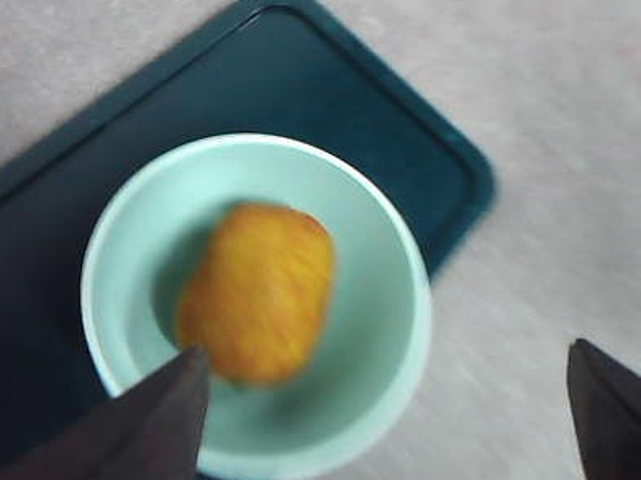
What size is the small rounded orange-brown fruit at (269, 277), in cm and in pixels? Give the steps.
True span ≈ 6.9 cm
Edges: (220, 376), (302, 213)
Span in the image = √((302 − 220)² + (376 − 213)²) = 182 px
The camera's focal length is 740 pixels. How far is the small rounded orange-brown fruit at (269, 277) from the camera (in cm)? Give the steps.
Depth = focal length × true span ÷ span in the image = 740 × 6.9 ÷ 182 = 28.1 cm
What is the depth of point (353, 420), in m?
0.264
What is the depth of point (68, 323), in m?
0.289
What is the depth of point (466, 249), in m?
0.368
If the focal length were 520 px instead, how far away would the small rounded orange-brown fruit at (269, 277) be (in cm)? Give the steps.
Depth = focal length × true span ÷ span in the image = 520 × 6.9 ÷ 182 = 19.7 cm
